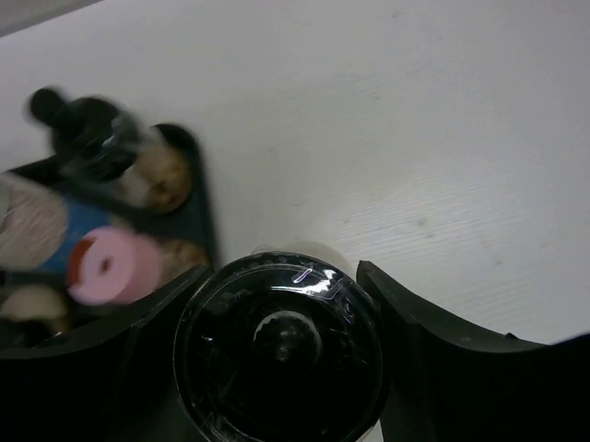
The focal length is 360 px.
Taking depth into account, the spot at column 68, row 246 and the spot at column 112, row 157 are 3 inches apart.
Straight-line distance, the spot at column 560, row 47 to the spot at column 536, row 336: 10 inches.
Seen from the camera, the spot at column 560, row 47 lies at a depth of 12 inches.
